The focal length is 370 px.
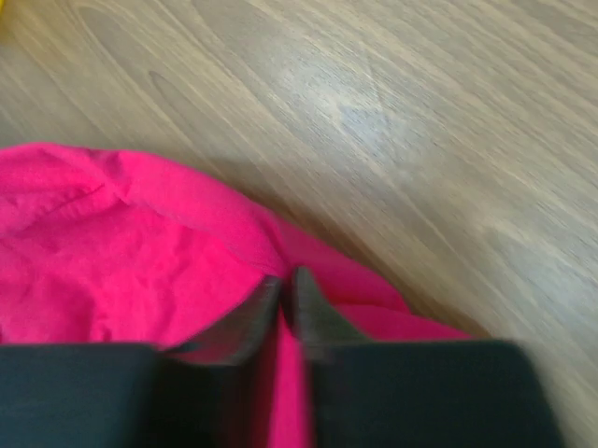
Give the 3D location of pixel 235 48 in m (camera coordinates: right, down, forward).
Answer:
(-0.044, -0.121, 0.248)

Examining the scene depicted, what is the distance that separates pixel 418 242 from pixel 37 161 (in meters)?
0.254

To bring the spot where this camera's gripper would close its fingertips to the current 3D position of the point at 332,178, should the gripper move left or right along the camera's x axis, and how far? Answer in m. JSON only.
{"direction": "right", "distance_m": 0.025}

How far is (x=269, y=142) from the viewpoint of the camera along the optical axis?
24.4 cm

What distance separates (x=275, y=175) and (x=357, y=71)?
0.082 m

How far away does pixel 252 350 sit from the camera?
71 mm

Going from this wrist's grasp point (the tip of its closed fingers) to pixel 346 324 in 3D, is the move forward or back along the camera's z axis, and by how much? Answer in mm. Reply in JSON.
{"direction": "back", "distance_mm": 60}

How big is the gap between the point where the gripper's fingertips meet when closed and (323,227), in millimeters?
90

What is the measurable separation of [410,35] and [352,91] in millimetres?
43

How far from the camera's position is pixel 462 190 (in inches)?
7.93

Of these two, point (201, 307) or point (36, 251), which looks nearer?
point (201, 307)

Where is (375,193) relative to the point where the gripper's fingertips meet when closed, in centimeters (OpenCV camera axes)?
(4.9, -3.9, 7.1)

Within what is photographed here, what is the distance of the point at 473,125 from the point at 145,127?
0.232 meters

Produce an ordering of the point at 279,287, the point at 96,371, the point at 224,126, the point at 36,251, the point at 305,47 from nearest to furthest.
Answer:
the point at 96,371
the point at 279,287
the point at 305,47
the point at 224,126
the point at 36,251

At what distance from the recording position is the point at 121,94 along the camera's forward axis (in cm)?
29.2

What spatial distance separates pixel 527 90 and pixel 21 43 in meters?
0.410

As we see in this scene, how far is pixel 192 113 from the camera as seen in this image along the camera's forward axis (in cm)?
26.7

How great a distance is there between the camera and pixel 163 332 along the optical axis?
0.271 m

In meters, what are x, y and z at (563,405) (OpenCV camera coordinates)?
(0.138, 0.094, 0.192)

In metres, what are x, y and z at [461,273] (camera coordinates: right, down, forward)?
(0.090, 0.026, 0.205)

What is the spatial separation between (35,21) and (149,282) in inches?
10.26

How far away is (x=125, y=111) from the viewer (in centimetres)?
29.2

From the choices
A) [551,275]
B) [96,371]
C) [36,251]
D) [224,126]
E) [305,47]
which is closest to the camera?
[96,371]

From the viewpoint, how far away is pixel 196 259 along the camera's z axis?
0.260 meters

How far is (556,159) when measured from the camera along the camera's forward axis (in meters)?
0.183

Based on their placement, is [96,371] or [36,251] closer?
[96,371]

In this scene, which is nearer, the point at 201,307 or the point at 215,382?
the point at 215,382
